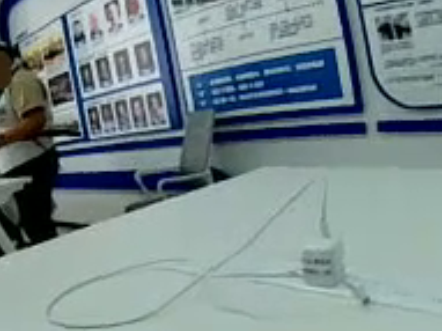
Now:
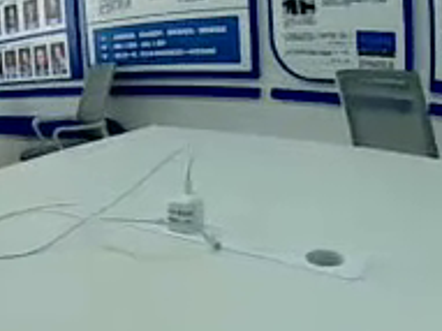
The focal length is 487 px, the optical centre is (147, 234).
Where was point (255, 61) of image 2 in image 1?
[357, 93]
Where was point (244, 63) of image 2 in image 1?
[346, 97]
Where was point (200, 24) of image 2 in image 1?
[296, 60]
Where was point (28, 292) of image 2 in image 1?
out of view
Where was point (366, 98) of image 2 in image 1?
out of view
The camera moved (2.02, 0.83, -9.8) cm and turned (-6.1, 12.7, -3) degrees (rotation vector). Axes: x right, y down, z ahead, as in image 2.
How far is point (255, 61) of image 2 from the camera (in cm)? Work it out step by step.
Match in image 1: (357, 93)
Lens distortion: too large to triangulate
Estimated depth ≈ 226.1 cm
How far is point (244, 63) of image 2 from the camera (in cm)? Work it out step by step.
Match in image 1: (346, 97)
Lens distortion: too large to triangulate
Estimated depth ≈ 230.6 cm
